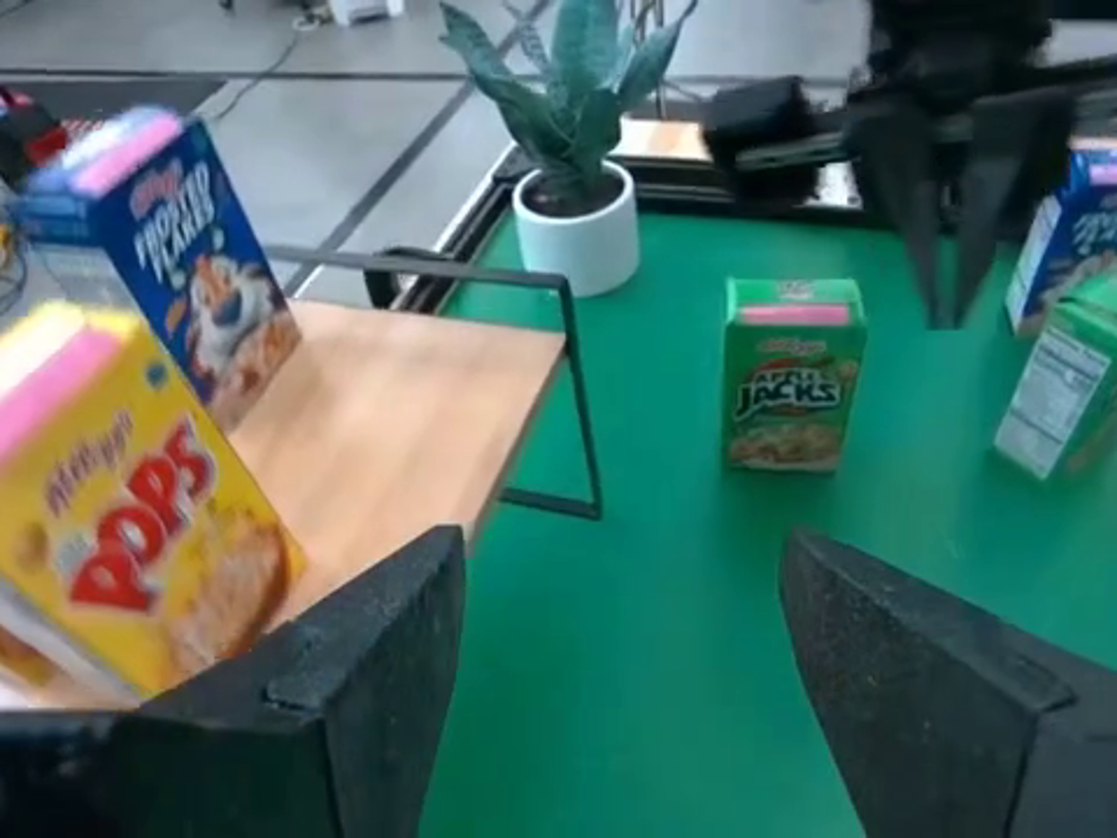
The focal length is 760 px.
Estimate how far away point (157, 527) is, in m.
0.226
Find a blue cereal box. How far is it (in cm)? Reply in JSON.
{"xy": [126, 210], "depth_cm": 28.5}
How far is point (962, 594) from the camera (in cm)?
40.9
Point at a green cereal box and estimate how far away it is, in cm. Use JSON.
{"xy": [794, 317], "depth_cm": 39.5}
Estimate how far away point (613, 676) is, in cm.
40.2
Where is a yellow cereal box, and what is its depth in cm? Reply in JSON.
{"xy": [66, 487], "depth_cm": 19.7}
